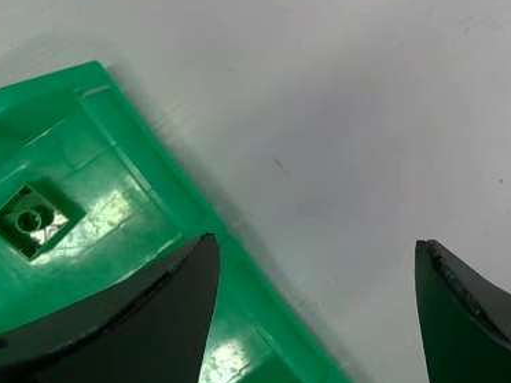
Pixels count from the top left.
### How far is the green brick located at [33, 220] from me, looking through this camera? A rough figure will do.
~30 cm.

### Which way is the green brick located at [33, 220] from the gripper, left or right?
Left.

